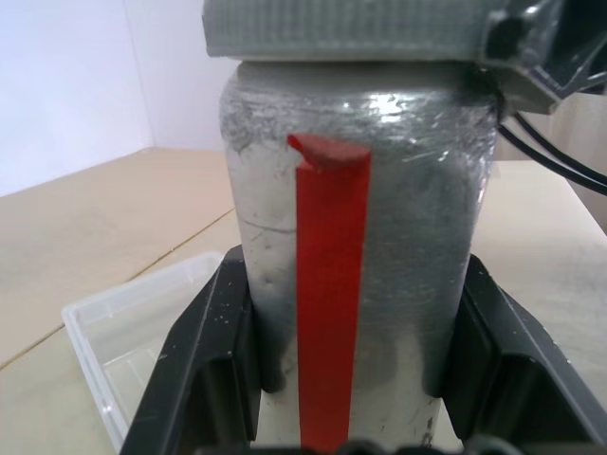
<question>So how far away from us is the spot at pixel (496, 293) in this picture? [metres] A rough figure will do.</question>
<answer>0.07 metres</answer>
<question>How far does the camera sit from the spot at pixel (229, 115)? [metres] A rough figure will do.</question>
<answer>0.06 metres</answer>
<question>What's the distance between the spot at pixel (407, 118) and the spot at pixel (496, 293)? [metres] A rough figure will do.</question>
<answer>0.04 metres</answer>
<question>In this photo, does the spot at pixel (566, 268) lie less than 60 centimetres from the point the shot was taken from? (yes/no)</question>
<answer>Yes</answer>
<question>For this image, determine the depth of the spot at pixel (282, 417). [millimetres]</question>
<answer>79 millimetres</answer>
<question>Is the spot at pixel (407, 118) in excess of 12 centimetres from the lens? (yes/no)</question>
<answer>No</answer>
